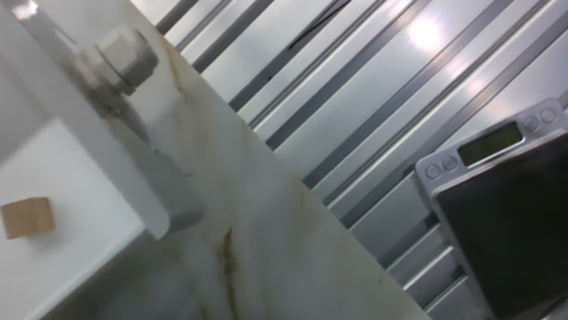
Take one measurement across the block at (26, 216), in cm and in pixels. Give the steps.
Real size ≈ 1.9 cm
Edges: (23, 201), (31, 234)
Apparent size = √((31 − 23)² + (234 − 201)²) = 34 px
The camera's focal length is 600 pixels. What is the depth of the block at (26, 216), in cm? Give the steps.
Depth = focal length × real size ÷ apparent size = 600 × 1.9 ÷ 34 = 33.5 cm
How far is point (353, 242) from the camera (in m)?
0.439
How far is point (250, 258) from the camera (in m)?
0.448
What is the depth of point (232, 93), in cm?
44.8
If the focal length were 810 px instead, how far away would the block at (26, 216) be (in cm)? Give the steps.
Depth = focal length × real size ÷ apparent size = 810 × 1.9 ÷ 34 = 45.3 cm
